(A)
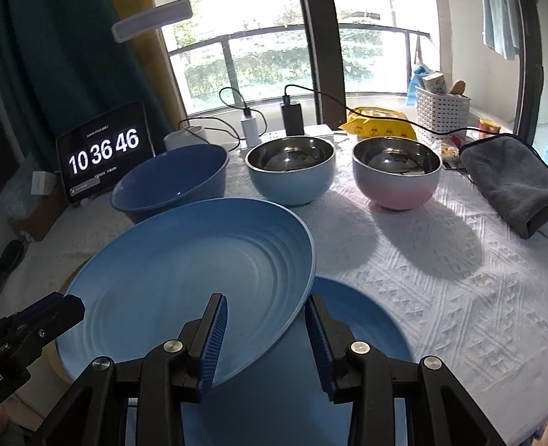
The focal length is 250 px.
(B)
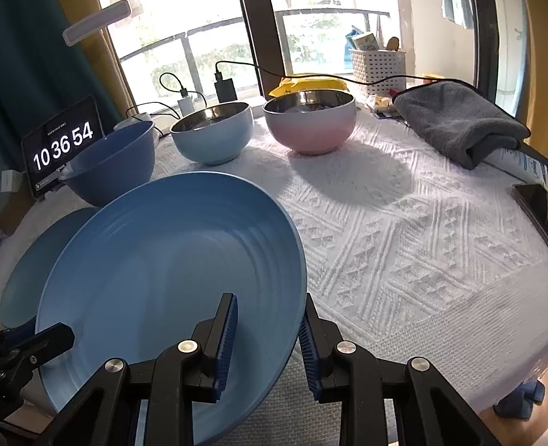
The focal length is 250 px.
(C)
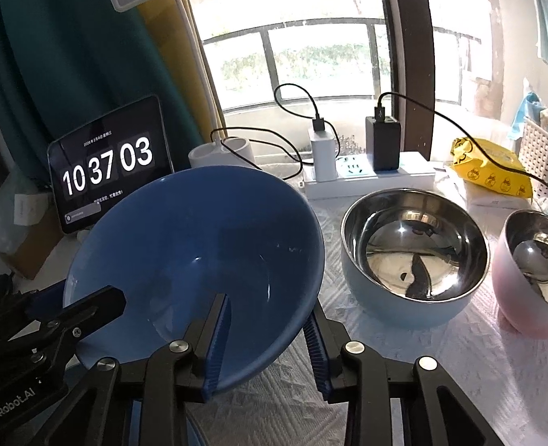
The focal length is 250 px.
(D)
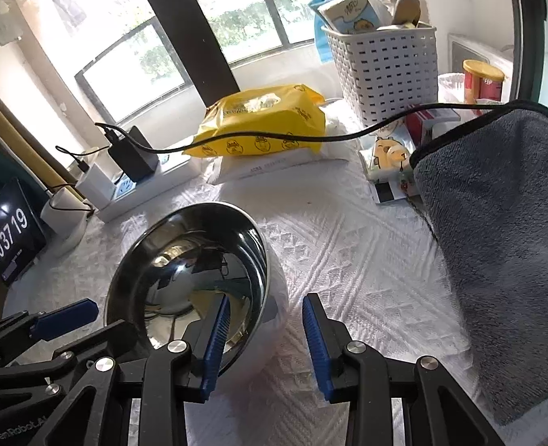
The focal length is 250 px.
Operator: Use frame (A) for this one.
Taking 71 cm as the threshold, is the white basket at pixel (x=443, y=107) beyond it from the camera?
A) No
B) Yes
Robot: A
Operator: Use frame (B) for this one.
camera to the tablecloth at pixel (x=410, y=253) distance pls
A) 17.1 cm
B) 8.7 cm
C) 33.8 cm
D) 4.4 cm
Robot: A
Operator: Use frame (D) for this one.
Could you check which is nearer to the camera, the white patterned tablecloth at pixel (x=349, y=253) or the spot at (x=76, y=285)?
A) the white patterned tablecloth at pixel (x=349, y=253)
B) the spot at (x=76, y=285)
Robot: A
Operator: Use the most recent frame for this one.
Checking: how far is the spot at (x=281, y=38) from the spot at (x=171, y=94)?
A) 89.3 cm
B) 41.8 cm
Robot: A
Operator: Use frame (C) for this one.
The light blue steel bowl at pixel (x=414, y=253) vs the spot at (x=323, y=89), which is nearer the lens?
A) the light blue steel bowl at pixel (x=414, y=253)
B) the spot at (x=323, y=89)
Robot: A
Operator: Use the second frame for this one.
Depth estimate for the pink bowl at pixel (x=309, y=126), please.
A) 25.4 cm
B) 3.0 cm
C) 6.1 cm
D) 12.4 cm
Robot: A
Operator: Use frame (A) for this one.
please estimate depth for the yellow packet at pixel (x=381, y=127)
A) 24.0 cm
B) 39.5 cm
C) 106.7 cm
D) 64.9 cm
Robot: B
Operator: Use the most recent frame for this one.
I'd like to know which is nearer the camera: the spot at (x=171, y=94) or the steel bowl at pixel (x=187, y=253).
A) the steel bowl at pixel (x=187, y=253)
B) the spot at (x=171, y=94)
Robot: A
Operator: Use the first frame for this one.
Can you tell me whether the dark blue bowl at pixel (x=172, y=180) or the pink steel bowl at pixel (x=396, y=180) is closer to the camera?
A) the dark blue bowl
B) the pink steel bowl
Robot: B
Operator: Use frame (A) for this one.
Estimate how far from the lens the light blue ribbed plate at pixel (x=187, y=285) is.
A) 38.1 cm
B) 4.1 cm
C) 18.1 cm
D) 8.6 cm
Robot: C
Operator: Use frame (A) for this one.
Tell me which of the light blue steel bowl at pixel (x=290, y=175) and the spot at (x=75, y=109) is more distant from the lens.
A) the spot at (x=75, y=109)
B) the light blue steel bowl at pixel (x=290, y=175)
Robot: A
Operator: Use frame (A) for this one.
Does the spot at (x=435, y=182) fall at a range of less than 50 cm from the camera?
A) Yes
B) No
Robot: A
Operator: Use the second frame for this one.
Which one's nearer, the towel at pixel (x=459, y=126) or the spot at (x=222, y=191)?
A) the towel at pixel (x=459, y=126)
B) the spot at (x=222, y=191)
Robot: B
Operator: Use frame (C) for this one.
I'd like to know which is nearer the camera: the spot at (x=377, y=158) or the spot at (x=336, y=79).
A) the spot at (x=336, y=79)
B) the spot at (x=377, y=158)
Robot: B
